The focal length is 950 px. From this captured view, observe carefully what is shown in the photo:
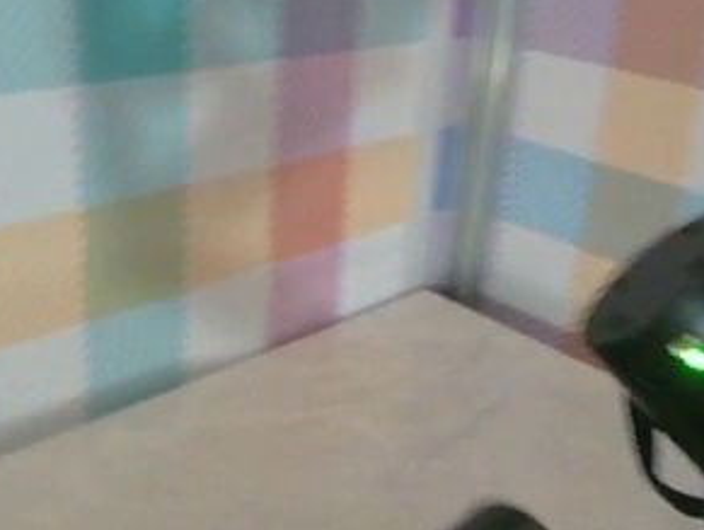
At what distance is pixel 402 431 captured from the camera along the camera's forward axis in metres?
0.736

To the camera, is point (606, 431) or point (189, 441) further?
point (606, 431)

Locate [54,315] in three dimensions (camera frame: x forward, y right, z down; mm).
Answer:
(673, -210, 35)

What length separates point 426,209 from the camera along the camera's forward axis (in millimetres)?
947

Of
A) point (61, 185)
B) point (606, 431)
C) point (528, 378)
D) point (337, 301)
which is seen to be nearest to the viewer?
point (61, 185)

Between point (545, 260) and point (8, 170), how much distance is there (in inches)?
21.12

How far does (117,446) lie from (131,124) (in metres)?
0.230

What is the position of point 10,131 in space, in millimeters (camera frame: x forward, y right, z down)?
(600, -218, -85)

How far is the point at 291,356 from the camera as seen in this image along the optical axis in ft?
2.720

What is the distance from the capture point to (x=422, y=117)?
35.20 inches

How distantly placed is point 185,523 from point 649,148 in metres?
0.506

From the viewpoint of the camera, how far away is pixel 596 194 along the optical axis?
0.887 metres

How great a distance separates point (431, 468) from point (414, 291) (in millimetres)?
296

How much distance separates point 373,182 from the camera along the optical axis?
0.874 meters

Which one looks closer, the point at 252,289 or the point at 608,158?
the point at 252,289

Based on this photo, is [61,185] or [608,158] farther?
[608,158]

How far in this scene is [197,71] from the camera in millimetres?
689

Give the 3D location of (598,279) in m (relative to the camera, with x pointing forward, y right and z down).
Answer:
(0.908, 0.234, 0.013)

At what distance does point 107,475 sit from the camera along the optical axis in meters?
0.660

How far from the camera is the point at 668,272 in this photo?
267 mm

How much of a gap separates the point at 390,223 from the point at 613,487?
1.087 ft

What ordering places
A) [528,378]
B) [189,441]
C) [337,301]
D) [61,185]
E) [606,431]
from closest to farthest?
[61,185] → [189,441] → [606,431] → [528,378] → [337,301]

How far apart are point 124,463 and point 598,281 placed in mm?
474
